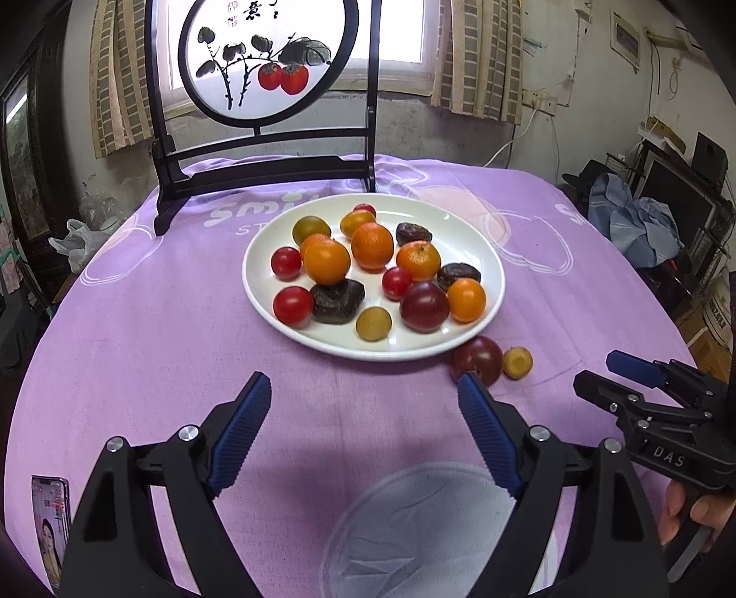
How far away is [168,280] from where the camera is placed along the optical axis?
0.272 meters

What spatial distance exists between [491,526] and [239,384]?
0.211 metres

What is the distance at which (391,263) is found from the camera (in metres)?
0.299

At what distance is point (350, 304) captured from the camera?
0.739 feet

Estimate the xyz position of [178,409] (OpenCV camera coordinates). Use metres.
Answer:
(-0.145, 0.084, 0.176)

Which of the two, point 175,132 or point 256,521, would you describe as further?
point 175,132

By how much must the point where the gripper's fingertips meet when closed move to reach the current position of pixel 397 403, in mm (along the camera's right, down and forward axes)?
(25, 38, 64)

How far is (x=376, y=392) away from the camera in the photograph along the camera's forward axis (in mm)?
201

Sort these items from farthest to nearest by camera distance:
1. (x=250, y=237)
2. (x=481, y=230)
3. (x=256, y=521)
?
1. (x=481, y=230)
2. (x=250, y=237)
3. (x=256, y=521)

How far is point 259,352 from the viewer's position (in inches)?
8.70

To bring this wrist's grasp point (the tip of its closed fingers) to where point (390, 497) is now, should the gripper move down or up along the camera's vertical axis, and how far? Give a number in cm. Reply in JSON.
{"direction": "down", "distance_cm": 8.8}

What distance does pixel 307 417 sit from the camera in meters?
0.185

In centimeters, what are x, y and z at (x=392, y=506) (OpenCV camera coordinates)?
(1.8, 12.8, 14.3)

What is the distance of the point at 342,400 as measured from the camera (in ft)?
0.641

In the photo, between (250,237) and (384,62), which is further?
(384,62)

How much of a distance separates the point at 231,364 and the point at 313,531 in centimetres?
14.4

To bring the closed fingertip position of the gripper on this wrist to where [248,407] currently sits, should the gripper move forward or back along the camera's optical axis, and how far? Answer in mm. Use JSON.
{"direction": "back", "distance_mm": 40}

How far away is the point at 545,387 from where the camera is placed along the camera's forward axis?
202 millimetres

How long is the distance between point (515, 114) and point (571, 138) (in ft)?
1.527

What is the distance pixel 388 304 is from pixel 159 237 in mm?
373

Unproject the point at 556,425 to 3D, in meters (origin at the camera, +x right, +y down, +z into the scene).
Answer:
(0.158, 0.100, 0.176)

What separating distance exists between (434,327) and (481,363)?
51 mm

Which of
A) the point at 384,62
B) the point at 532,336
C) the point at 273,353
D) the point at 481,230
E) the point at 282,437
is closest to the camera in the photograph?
the point at 282,437

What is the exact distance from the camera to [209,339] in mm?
226

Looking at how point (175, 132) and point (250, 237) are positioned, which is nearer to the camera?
point (250, 237)

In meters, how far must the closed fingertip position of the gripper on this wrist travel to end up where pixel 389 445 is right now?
0.076

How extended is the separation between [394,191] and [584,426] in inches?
16.39
